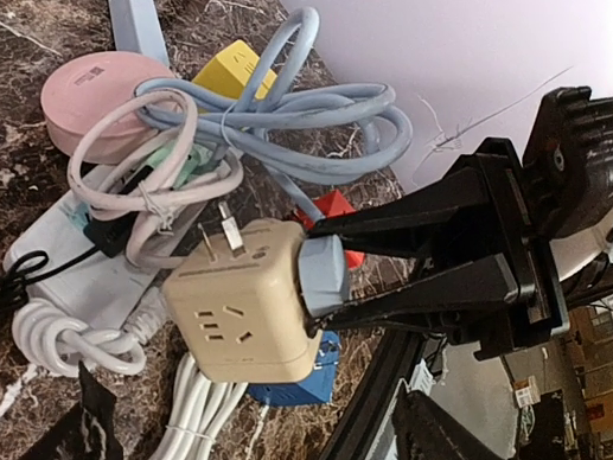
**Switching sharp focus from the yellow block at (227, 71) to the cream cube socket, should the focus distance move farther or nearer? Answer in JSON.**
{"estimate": "nearer"}

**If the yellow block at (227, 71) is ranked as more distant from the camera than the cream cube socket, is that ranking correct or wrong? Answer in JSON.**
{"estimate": "correct"}

